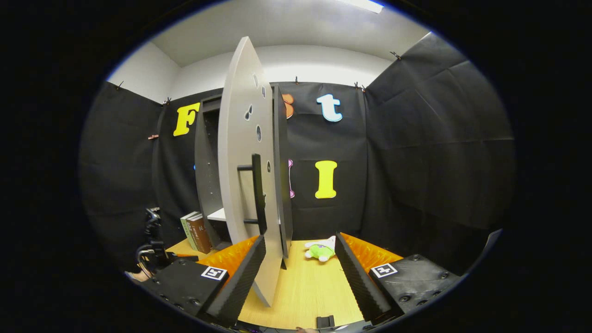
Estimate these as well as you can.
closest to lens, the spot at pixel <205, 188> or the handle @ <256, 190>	handle @ <256, 190>
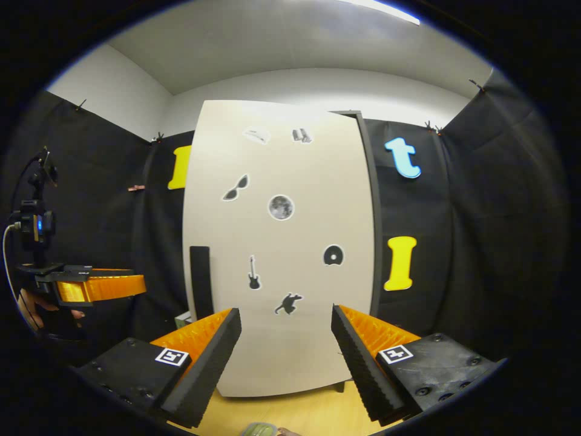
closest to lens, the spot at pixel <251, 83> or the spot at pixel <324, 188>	spot at pixel <324, 188>
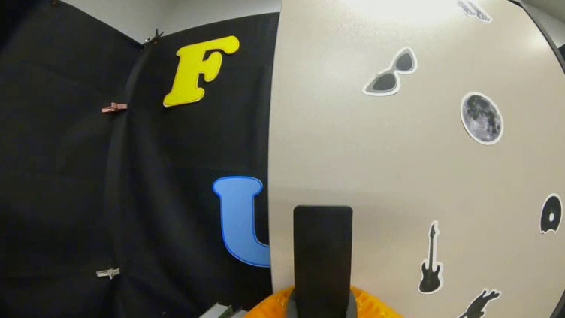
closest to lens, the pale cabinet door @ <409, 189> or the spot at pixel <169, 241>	pale cabinet door @ <409, 189>
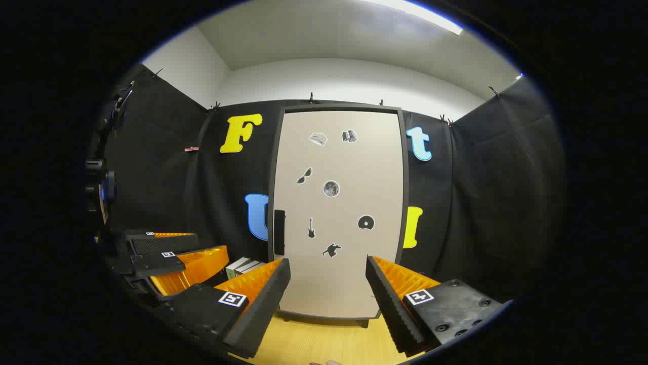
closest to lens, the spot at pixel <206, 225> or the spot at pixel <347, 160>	spot at pixel <347, 160>
